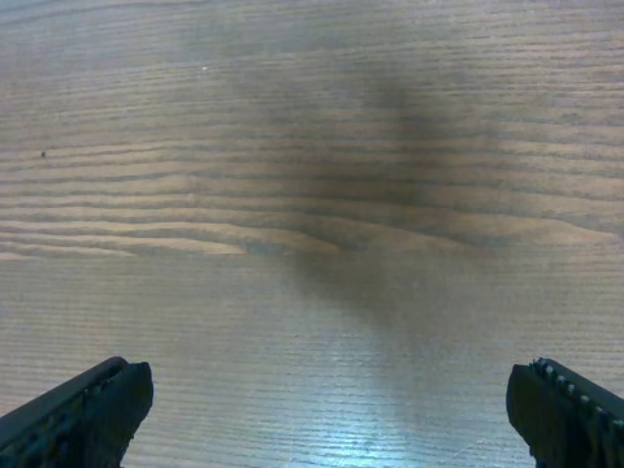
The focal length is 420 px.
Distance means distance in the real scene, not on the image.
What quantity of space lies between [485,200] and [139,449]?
253 mm

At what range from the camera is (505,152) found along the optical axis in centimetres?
25.1

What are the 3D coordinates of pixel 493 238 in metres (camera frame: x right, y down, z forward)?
(0.106, 0.003, 0.241)

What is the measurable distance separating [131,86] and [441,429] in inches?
12.08

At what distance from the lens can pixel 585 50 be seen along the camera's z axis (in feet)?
0.840

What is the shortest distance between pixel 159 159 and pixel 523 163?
23.7 centimetres

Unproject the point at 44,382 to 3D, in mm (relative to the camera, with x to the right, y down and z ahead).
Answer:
(-169, 94, 274)

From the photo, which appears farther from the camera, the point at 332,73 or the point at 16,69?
the point at 16,69

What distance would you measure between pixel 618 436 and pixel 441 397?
17.1 centimetres

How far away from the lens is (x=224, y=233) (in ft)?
0.897

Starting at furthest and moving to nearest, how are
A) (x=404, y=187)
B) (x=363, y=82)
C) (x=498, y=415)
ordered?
1. (x=363, y=82)
2. (x=404, y=187)
3. (x=498, y=415)

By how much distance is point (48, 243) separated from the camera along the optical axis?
296 mm

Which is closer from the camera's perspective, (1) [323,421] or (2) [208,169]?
(1) [323,421]

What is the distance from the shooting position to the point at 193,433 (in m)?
0.249

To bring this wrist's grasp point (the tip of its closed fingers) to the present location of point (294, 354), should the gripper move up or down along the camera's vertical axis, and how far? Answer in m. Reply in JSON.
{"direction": "down", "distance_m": 0.036}

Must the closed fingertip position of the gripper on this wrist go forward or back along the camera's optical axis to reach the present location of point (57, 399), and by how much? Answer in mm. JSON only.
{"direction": "back", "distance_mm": 19}

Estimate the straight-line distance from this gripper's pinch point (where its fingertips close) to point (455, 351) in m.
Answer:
0.159

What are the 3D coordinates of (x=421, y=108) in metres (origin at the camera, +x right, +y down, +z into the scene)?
(0.071, -0.080, 0.268)

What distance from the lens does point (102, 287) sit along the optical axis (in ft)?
0.922

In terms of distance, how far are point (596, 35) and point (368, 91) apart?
14.7 centimetres

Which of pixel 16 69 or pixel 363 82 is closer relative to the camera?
pixel 363 82

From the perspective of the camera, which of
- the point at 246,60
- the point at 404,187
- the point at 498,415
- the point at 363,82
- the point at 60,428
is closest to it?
the point at 60,428

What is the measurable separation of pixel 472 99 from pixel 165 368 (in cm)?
25.4

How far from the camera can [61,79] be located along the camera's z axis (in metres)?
0.327

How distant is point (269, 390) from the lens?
0.246 meters

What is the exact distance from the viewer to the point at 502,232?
24.1 centimetres

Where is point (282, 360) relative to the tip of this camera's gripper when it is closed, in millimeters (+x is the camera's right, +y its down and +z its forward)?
(-21, 40, 153)
